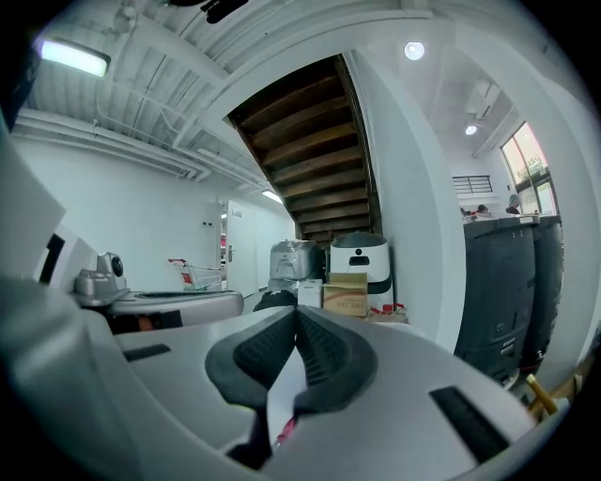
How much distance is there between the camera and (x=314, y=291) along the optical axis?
0.974m

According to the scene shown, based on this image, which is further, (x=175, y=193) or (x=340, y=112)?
(x=175, y=193)

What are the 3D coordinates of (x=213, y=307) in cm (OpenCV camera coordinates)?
(-7.2, 5.9, 10.2)

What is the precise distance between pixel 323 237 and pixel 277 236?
192.9cm

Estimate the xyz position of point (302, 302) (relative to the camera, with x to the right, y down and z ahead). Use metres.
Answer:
(0.026, 0.478, 0.982)

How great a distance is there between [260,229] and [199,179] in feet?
5.980

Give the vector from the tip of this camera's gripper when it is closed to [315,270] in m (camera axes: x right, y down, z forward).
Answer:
(0.182, 0.309, 1.438)

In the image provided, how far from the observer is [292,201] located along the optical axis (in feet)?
7.252

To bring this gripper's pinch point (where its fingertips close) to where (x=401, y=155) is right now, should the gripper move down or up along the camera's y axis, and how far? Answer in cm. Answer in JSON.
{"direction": "up", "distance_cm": 50.1}

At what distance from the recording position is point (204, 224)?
222.1 centimetres

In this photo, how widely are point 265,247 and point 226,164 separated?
86.34 inches

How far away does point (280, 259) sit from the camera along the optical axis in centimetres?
152.5

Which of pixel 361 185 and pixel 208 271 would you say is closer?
pixel 361 185

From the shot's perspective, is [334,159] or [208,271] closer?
[334,159]

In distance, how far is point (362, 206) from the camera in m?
1.949

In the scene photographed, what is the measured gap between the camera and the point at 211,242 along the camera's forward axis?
232.5 cm

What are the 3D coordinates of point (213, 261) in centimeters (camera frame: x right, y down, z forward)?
(-154.1, 43.5, 231.7)

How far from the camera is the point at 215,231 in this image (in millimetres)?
2411

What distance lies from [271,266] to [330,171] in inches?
53.53

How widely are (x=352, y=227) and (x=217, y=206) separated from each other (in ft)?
8.174

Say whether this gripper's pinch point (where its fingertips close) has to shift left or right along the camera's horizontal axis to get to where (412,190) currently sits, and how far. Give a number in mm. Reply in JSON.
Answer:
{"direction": "right", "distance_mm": 563}

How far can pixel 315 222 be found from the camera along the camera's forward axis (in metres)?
2.475

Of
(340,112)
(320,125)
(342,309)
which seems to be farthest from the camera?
(320,125)

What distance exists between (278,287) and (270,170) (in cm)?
150.2

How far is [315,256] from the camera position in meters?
1.609

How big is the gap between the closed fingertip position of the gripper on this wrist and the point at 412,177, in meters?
0.768

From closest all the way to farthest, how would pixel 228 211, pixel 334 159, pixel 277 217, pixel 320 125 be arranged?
pixel 320 125 → pixel 334 159 → pixel 228 211 → pixel 277 217
